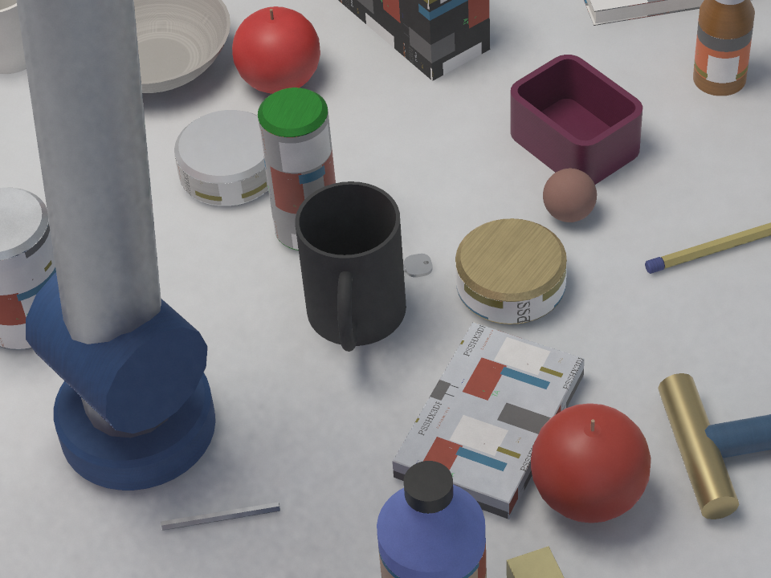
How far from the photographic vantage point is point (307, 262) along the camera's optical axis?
1.331 metres

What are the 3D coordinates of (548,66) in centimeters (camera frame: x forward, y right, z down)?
(150.5, 13.5, -18.5)

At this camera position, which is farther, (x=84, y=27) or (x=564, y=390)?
(x=564, y=390)

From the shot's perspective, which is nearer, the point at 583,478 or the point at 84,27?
the point at 84,27

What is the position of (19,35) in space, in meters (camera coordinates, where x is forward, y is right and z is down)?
(1.574, -0.317, -0.219)

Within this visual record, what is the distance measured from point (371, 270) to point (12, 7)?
1.448 ft

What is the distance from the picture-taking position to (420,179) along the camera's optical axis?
1493mm

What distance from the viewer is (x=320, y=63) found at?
62.76 inches

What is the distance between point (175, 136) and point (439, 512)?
0.553 m

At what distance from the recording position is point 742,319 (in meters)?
1.378

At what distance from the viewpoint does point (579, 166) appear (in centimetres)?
146.0

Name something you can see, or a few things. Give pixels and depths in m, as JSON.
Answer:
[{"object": "key", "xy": [418, 265], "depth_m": 1.427}]

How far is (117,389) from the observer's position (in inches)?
47.78

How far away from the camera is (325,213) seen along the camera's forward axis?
53.95 inches

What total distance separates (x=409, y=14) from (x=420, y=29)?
17mm

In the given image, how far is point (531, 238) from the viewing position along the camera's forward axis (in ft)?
4.580

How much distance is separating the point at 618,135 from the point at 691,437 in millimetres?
292

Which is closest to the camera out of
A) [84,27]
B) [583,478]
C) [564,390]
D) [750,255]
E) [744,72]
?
[84,27]
